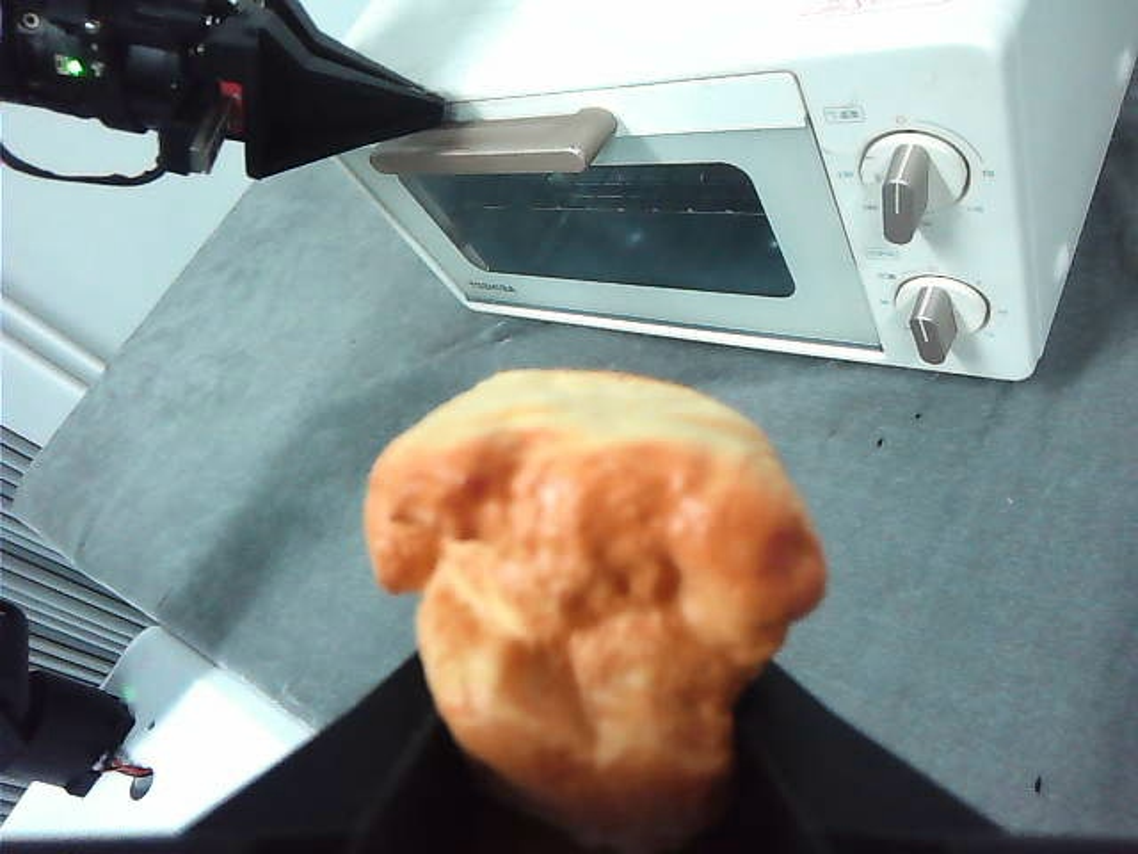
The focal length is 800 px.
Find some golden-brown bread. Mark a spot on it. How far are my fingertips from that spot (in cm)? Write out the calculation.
Where the fingertips would meet: at (589, 617), depth: about 12.3 cm
Golden-brown bread: at (598, 568), depth: about 7.5 cm
Ahead = object depth - fingertip depth = 7.5 - 12.3 = -4.8 cm
Right of the fingertips: about 0.0 cm
Down from the fingertips: about -1.6 cm
Total distance = sqrt(ahead^2 + right^2 + down^2) = sqrt((-4.8)^2 + 0.0^2 + (-1.6)^2) = 5.1 cm
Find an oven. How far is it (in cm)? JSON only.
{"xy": [996, 105], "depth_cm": 24.4}
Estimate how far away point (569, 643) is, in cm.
7.6
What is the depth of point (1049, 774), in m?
0.30
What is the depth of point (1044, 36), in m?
0.26
